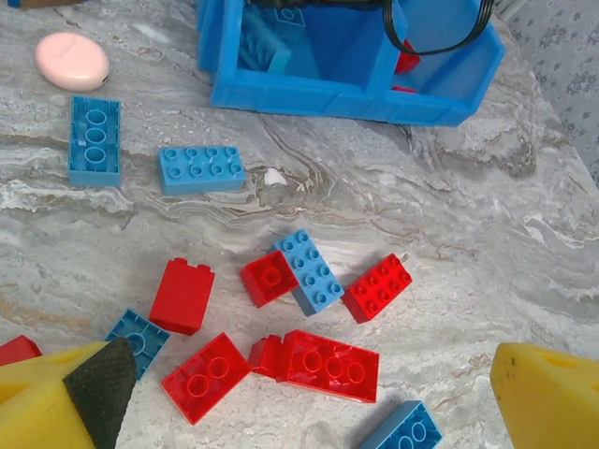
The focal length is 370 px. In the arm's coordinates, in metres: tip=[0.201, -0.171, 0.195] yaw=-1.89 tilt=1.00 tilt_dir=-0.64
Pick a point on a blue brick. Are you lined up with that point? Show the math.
Blue brick: at (146, 337)
Spot straight below the gripper: (194, 393)
Gap right in the picture ≈ -0.033 m
Gap up in the picture ≈ 0.031 m
Picture right, in the arm's axes = (cos(yaw), sin(yaw)) = (cos(-1.89), sin(-1.89)) = (-0.314, -0.949)
Picture up, in the arm's axes = (-sin(yaw), cos(yaw)) = (0.949, -0.314)
Move = gap right × picture right + gap up × picture up = -0.033 × (-0.314, -0.949) + 0.031 × (0.949, -0.314) = (0.040, 0.022) m
Goal = tip + move = (0.201, -0.171) + (0.040, 0.022) = (0.241, -0.149) m
Distance to move = √(0.040² + 0.022²) = 0.046 m
Lined up (within 0.02 m)? 0.046 ≥ 0.02, so no
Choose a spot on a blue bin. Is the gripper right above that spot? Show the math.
Blue bin: at (333, 70)
Spot straight below the gripper: (194, 393)
Gap right in the picture ≈ 0.099 m
Gap up in the picture ≈ 0.314 m
Picture right, in the arm's axes = (cos(yaw), sin(yaw)) = (cos(-1.89), sin(-1.89)) = (-0.314, -0.949)
Picture up, in the arm's axes = (-sin(yaw), cos(yaw)) = (0.949, -0.314)
Move = gap right × picture right + gap up × picture up = 0.099 × (-0.314, -0.949) + 0.314 × (0.949, -0.314) = (0.267, -0.193) m
Goal = tip + move = (0.201, -0.171) + (0.267, -0.193) = (0.468, -0.364) m
Distance to move = √(0.267² + (-0.193)²) = 0.329 m
Lined up (within 0.02 m)? 0.329 ≥ 0.02, so no
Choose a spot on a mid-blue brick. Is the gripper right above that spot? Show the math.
Mid-blue brick: at (319, 290)
Spot straight below the gripper: (194, 393)
Gap right in the picture ≈ 0.087 m
Gap up in the picture ≈ 0.076 m
Picture right, in the arm's axes = (cos(yaw), sin(yaw)) = (cos(-1.89), sin(-1.89)) = (-0.314, -0.949)
Picture up, in the arm's axes = (-sin(yaw), cos(yaw)) = (0.949, -0.314)
Move = gap right × picture right + gap up × picture up = 0.087 × (-0.314, -0.949) + 0.076 × (0.949, -0.314) = (0.045, -0.106) m
Goal = tip + move = (0.201, -0.171) + (0.045, -0.106) = (0.246, -0.277) m
Distance to move = √(0.045² + (-0.106)²) = 0.115 m
Lined up (within 0.02 m)? 0.115 ≥ 0.02, so no
